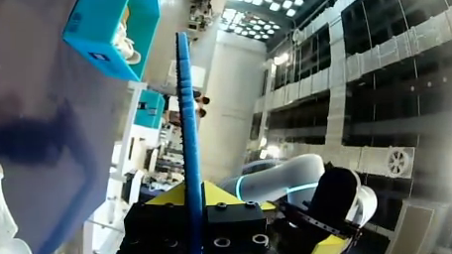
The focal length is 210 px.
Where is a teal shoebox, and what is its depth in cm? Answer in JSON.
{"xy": [151, 109], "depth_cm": 161.2}
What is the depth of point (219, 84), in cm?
807.1
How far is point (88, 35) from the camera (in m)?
0.409
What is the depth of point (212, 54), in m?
8.172
